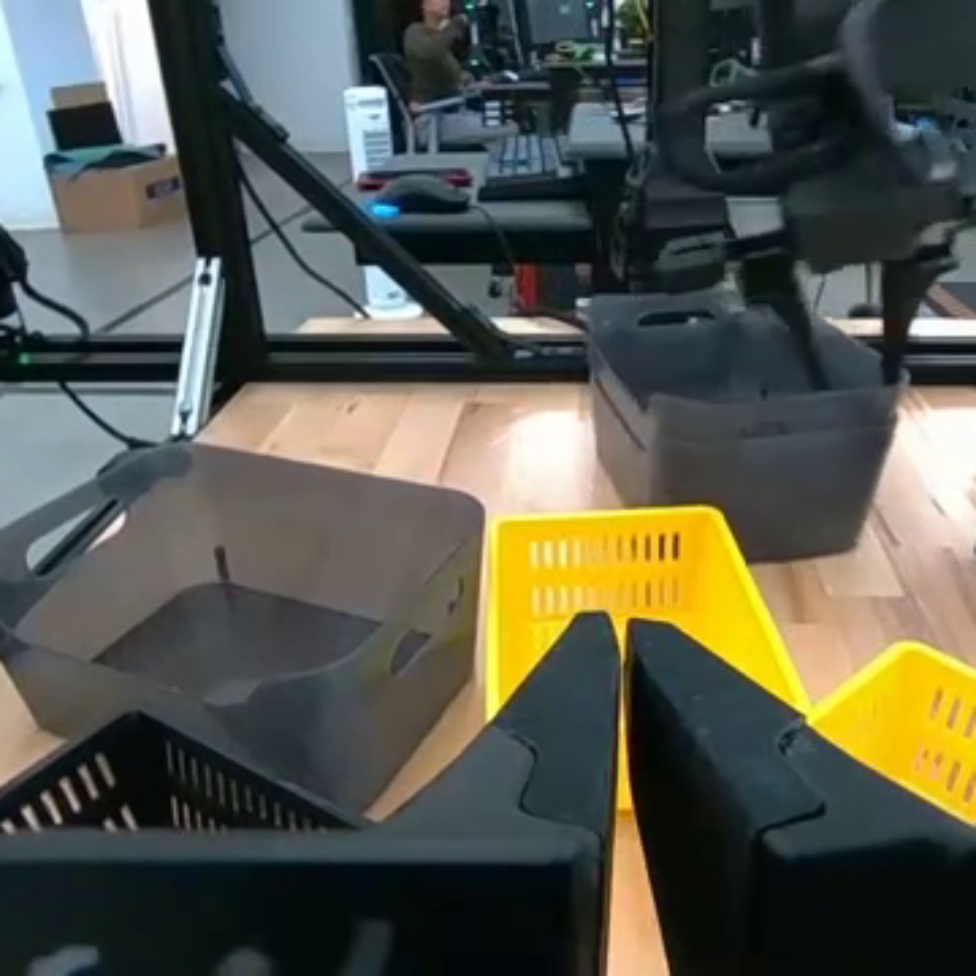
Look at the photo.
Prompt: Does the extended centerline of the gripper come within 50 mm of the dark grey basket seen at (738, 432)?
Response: no

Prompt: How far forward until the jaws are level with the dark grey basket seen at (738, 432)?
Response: It's 0.332 m.

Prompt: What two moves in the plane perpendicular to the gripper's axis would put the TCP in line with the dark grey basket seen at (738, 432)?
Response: Move the gripper 0.085 m right and 0.071 m down.

